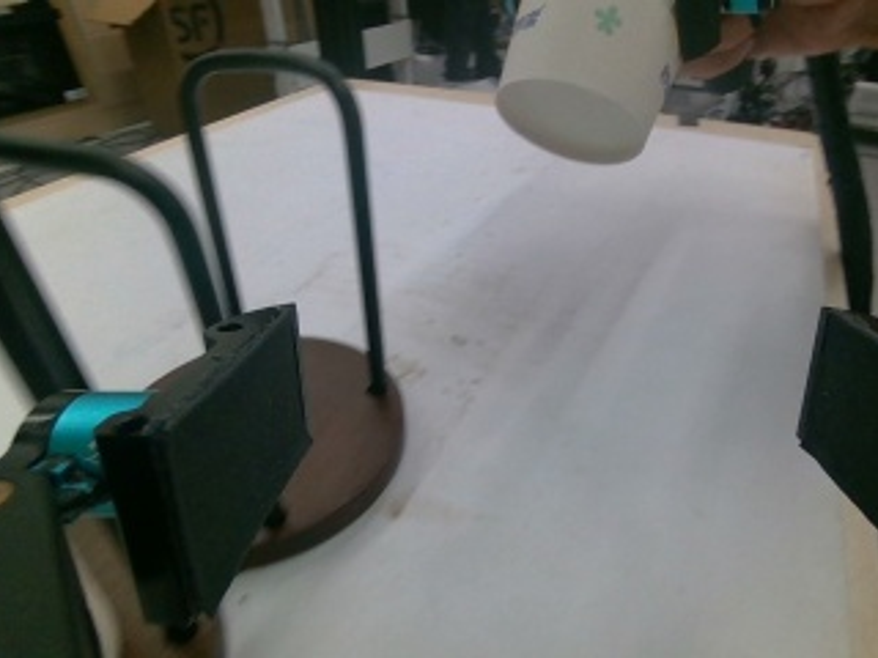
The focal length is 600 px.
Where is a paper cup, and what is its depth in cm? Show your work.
Location: (594, 61)
Endpoints: (503, 80), (670, 80)
Size in the image = 670 − 503 = 167 px
True size ≈ 5.3 cm
Distance from the camera = focal length × true size / size in the image = 600 × 5.3 / 167 = 19.0 cm
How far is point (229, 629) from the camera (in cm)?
16.6
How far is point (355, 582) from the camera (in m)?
0.18
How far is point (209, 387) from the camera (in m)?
0.07
